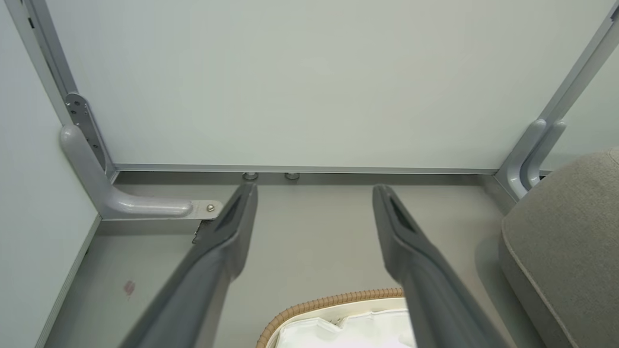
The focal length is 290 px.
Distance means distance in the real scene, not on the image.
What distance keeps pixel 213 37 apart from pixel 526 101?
0.651m

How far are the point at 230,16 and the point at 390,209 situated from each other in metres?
0.452

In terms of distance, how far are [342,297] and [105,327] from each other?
1.237 ft

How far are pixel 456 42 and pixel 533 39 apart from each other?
15.8 cm

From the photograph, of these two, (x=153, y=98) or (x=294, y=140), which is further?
(x=294, y=140)

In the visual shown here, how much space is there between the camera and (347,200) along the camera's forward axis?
71.0 centimetres

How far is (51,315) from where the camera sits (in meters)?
0.361

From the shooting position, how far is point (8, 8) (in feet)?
0.944

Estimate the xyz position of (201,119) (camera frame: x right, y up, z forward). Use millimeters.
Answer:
(-204, 104, 546)

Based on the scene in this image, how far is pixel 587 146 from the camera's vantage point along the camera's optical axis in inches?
29.54

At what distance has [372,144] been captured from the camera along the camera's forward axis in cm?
64.8

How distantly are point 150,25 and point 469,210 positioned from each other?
78.9 centimetres

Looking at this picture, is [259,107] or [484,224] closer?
[259,107]

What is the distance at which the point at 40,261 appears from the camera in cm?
34.6

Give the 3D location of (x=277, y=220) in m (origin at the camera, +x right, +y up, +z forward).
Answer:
(-0.069, -0.102, 0.638)

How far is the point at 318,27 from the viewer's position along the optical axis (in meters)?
0.467

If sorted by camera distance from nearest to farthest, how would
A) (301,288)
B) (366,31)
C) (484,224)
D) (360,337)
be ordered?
(360,337) → (366,31) → (301,288) → (484,224)

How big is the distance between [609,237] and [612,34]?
1.495ft

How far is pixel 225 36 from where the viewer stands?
455 millimetres

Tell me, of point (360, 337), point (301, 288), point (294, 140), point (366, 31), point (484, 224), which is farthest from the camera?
point (484, 224)

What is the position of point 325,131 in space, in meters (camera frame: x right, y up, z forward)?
(0.035, 0.088, 0.605)

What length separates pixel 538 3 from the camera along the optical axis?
0.488m
